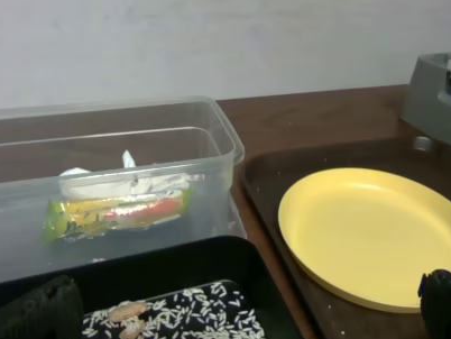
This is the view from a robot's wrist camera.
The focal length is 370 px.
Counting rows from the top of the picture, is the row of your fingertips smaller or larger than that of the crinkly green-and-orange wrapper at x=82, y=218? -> larger
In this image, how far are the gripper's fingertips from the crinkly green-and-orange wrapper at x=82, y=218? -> roughly 20.1 centimetres
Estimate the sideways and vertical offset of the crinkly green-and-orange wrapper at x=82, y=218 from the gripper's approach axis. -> left by 11.8 centimetres and down by 7.6 centimetres
